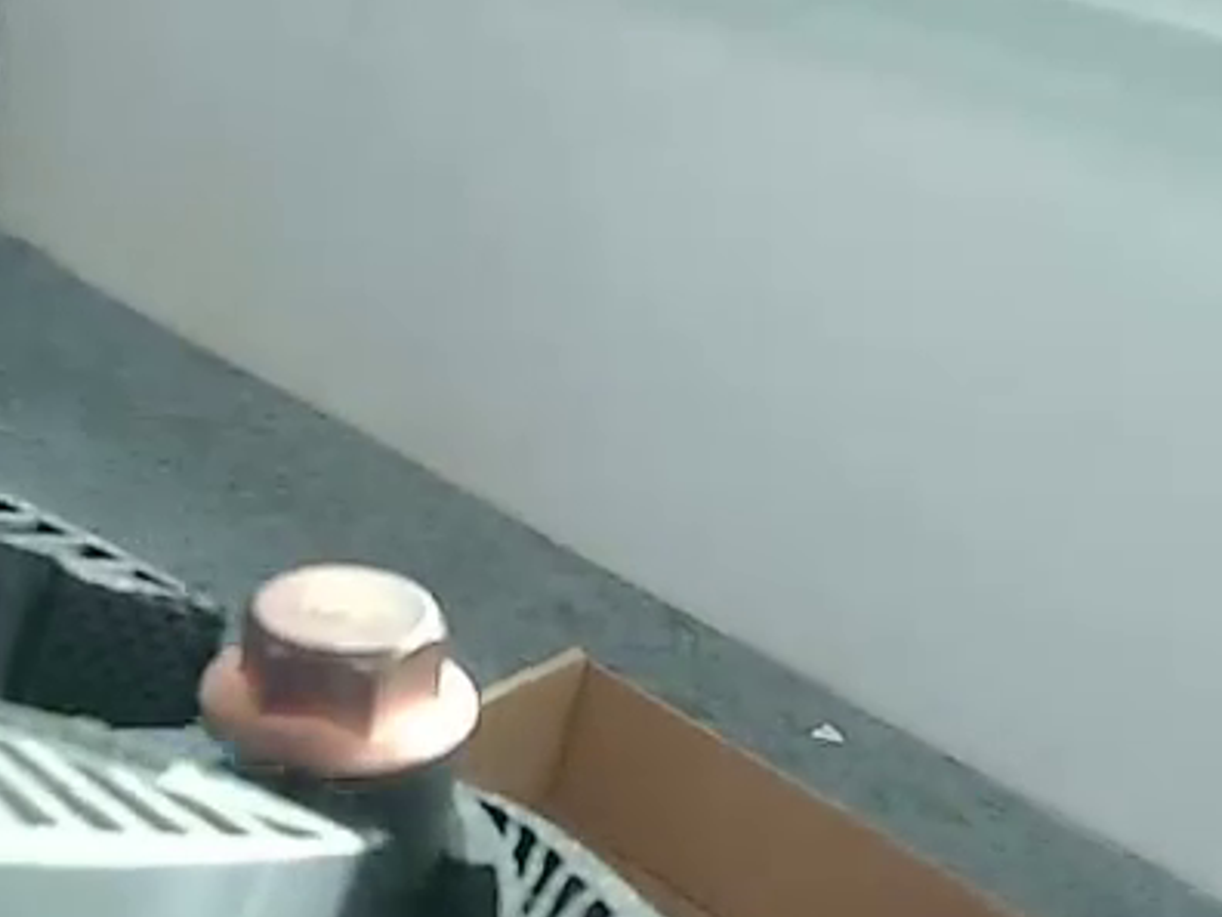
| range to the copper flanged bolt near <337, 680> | 10 cm |
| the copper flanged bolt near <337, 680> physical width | 2 cm |
